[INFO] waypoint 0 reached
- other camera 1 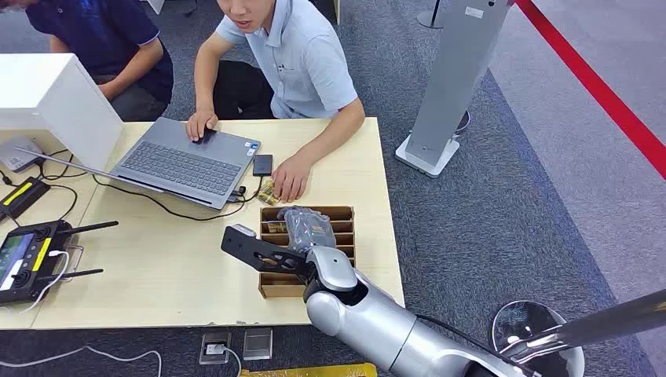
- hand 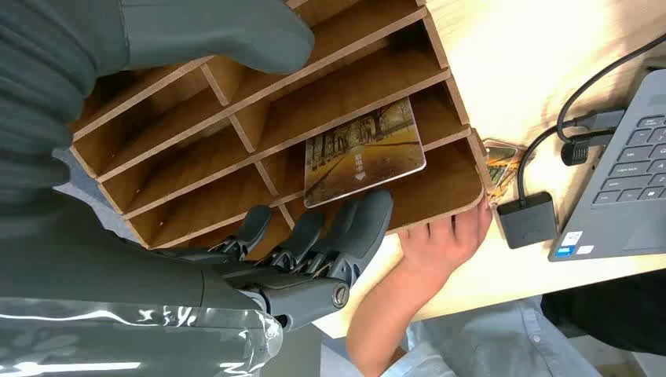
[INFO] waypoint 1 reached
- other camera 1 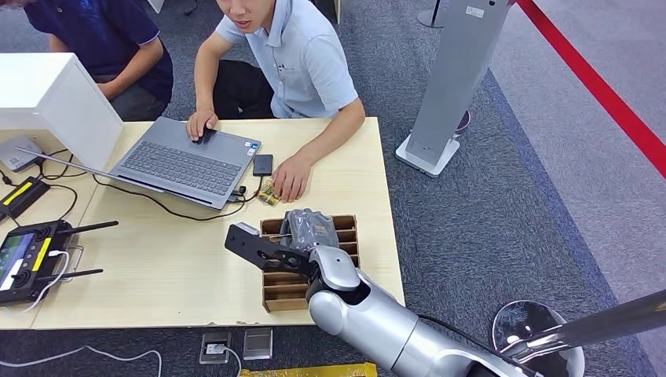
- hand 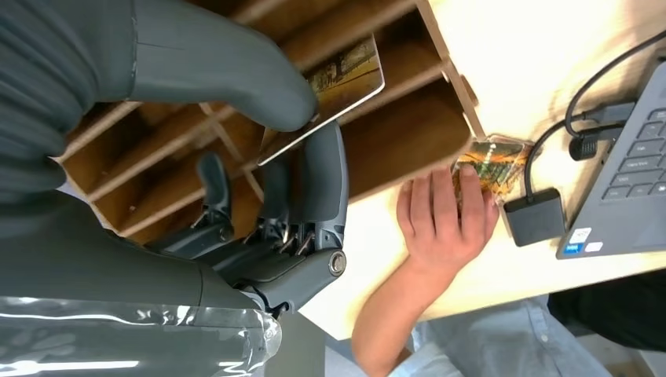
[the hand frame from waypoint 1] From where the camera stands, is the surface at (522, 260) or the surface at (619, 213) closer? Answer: surface at (619, 213)
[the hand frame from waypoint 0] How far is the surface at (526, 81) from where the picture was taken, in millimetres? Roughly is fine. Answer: 300
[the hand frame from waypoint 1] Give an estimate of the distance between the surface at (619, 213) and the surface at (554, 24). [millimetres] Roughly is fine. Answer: 242
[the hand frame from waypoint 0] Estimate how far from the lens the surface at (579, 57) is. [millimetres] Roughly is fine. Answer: 285
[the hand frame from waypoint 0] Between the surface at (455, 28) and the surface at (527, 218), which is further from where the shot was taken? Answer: surface at (527, 218)
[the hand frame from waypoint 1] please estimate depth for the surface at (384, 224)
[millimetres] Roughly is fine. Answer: 414
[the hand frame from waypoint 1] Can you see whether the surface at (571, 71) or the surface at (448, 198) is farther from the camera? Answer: surface at (448, 198)
